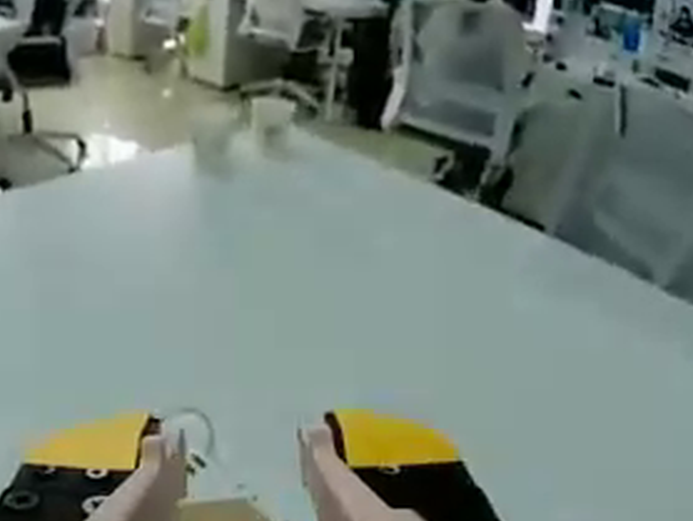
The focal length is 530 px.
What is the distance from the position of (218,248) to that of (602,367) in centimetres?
41.6

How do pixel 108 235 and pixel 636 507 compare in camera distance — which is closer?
pixel 636 507

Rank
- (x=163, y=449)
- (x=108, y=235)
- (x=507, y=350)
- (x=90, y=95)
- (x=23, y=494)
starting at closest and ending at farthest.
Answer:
(x=23, y=494)
(x=163, y=449)
(x=507, y=350)
(x=108, y=235)
(x=90, y=95)

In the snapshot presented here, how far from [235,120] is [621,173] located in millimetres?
636

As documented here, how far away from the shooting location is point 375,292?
1.731 feet

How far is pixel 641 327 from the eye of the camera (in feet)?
1.75

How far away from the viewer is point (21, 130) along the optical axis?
2.22m

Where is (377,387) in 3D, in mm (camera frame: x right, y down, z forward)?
(28, 105, 429)

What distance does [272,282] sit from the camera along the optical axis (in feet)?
1.69

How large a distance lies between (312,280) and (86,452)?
448mm

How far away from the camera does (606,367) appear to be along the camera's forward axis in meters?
0.48

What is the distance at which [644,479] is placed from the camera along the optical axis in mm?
373

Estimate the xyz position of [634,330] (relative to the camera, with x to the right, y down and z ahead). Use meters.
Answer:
(0.325, 0.090, 0.530)

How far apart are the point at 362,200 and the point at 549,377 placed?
1.075ft

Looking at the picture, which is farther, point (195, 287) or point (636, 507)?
point (195, 287)

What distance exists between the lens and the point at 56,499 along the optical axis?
0.07 meters

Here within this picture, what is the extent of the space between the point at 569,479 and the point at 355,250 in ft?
1.08

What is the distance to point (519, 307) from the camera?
0.54 metres

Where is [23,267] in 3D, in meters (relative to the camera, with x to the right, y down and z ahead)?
(-0.318, 0.018, 0.457)

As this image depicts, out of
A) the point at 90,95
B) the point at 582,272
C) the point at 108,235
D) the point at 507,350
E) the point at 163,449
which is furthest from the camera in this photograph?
the point at 90,95

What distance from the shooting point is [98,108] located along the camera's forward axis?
101.62 inches

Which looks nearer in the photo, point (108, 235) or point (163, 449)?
point (163, 449)

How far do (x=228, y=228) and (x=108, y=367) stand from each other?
0.23 metres
